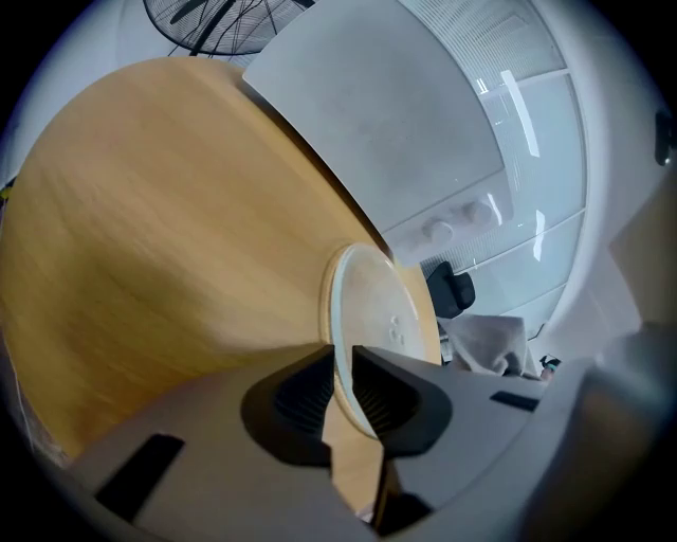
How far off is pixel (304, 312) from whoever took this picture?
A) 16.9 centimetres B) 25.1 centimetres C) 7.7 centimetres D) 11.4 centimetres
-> D
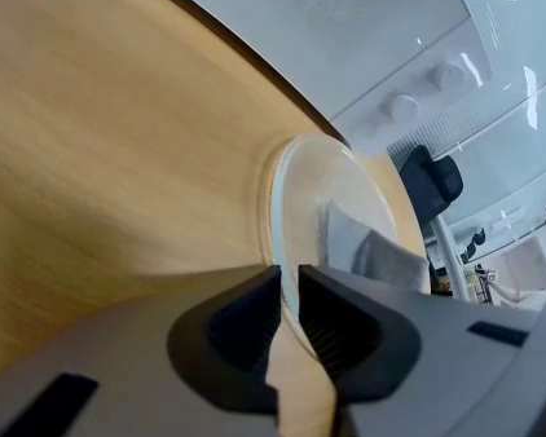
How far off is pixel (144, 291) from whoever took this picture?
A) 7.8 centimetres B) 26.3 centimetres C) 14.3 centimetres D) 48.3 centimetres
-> A
